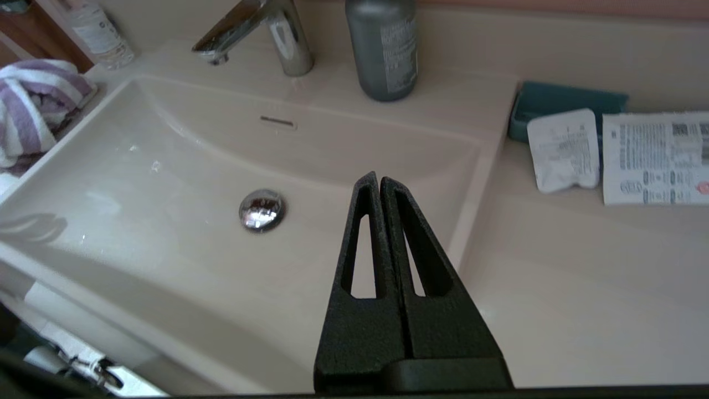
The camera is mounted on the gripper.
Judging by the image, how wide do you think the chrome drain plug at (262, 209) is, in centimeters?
Roughly 7.1 cm.
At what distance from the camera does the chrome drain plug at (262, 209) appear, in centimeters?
Roughly 52.0 cm.
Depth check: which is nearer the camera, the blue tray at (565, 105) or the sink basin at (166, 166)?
The blue tray.
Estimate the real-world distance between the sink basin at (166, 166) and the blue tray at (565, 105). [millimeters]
Roughly 603 mm.
